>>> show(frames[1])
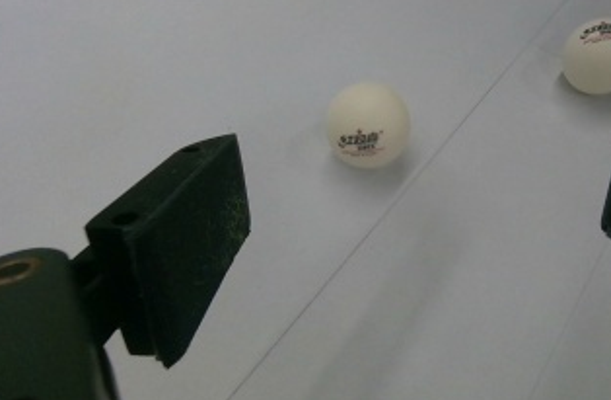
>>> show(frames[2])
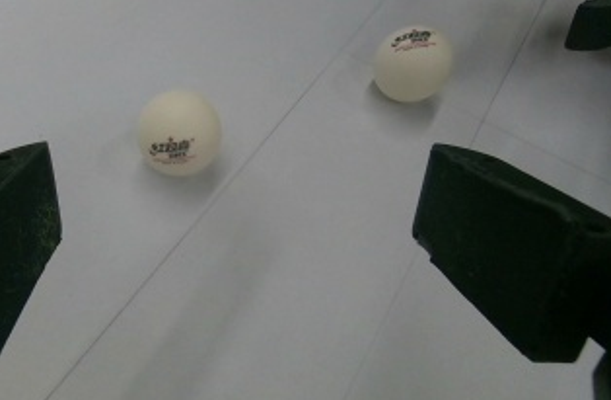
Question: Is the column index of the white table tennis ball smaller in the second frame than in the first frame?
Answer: Yes

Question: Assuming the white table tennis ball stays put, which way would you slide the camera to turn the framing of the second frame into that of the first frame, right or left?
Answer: Left

